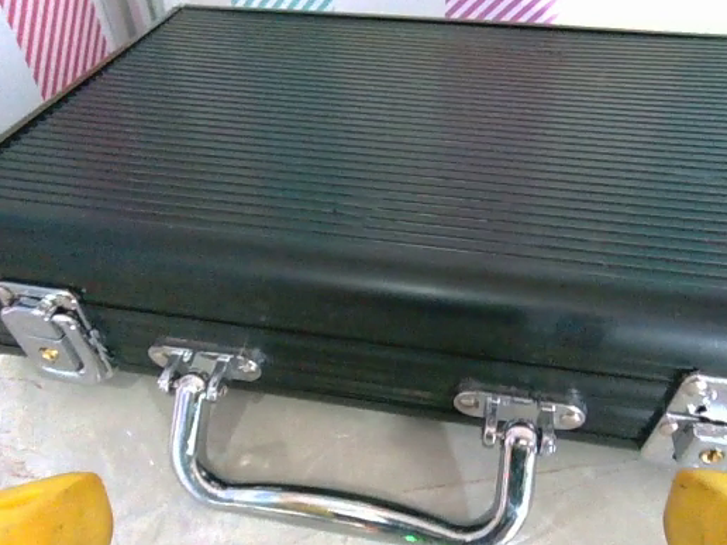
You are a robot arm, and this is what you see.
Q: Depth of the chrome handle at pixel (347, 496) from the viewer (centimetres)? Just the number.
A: 15.5
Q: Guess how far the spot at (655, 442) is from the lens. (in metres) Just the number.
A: 0.152
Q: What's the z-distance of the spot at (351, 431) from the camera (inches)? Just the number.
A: 7.0
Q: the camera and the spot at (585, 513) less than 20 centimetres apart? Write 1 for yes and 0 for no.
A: 1
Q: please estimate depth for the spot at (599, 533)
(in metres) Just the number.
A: 0.153
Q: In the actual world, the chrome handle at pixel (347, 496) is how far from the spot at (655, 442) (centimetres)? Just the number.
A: 8.9
